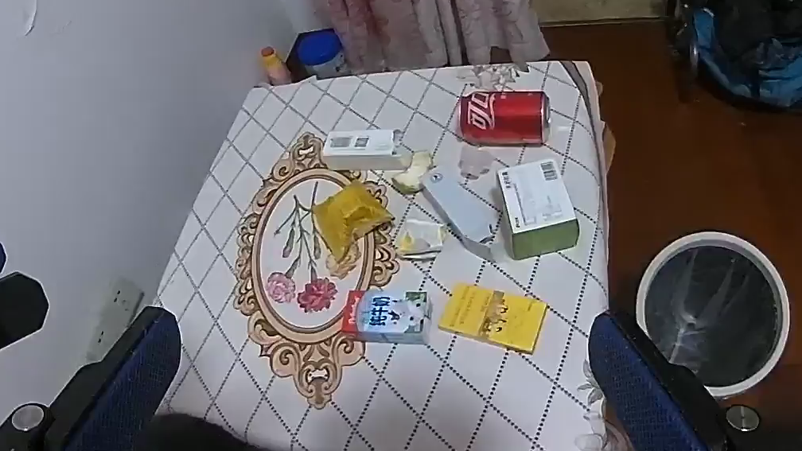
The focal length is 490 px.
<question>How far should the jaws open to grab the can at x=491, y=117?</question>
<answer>About 6.4 cm</answer>
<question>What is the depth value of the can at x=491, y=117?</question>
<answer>About 57.5 cm</answer>
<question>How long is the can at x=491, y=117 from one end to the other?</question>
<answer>About 10.8 cm</answer>
